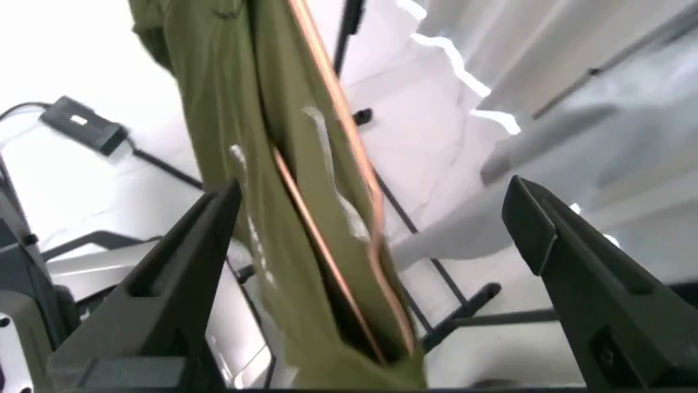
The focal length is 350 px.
Who is nearer to the camera, point x=116, y=23 or point x=411, y=20? Reply in plain English.
=> When point x=116, y=23 and point x=411, y=20 are compared by distance to the camera, the closer is point x=116, y=23.
How much distance separates the camera from point x=431, y=61? Measure in metres. Reply in plain English.
=> Seen from the camera, point x=431, y=61 lies at a depth of 1.43 m.
Work out how far point x=620, y=22 is from the camera's viewpoint. Measure in metres. Reply in plain English.
=> Along the camera's viewing axis, point x=620, y=22 is 0.90 m out.
Point x=190, y=170 is less than 0.7 m from camera, true? (yes/no)
=> no
How far away from the viewer does point x=440, y=33 sit? Measure in metres. Reply in plain English.
=> In this image, the depth of point x=440, y=33 is roughly 1.44 m.
